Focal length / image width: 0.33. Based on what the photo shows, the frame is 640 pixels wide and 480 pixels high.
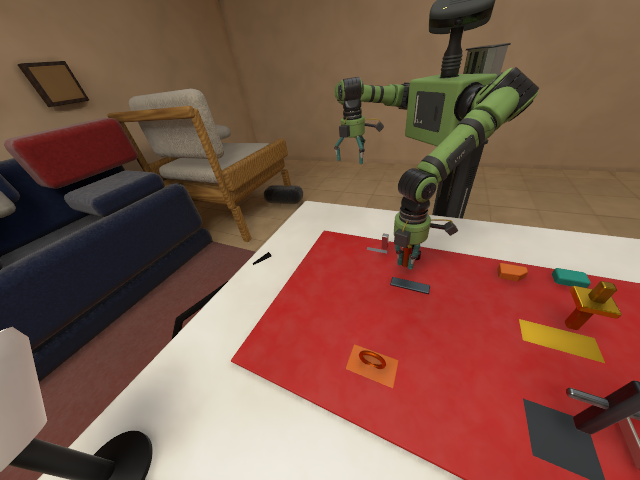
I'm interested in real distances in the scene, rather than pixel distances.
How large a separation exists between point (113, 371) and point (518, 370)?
182.3 centimetres

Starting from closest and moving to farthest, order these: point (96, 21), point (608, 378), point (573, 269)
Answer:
1. point (608, 378)
2. point (573, 269)
3. point (96, 21)

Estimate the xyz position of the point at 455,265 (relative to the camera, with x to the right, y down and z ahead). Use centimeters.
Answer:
(39.2, 7.4, 67.4)

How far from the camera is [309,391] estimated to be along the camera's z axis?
46.3 centimetres

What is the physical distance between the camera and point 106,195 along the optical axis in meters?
1.493

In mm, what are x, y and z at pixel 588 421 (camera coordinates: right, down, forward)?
(357, 242, 310)

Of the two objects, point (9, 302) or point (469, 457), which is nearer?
point (469, 457)

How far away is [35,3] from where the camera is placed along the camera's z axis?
1694 mm

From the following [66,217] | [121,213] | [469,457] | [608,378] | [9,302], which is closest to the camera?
[469,457]

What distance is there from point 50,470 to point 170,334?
1296 millimetres

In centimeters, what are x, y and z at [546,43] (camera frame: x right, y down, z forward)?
(199.1, -172.8, 204.8)

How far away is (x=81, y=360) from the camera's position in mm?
1381

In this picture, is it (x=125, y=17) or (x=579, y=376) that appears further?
(x=125, y=17)

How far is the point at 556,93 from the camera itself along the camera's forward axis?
2199 mm

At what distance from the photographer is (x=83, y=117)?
2018 millimetres

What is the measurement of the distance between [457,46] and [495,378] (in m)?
1.013

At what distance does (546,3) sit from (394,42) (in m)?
1.218

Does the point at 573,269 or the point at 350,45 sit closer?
the point at 573,269

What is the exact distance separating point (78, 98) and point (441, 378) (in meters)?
3.019

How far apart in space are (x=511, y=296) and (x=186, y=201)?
6.835ft

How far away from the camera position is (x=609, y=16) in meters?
1.838

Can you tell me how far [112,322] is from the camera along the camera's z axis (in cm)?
157.3

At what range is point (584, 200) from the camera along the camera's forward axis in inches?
80.02
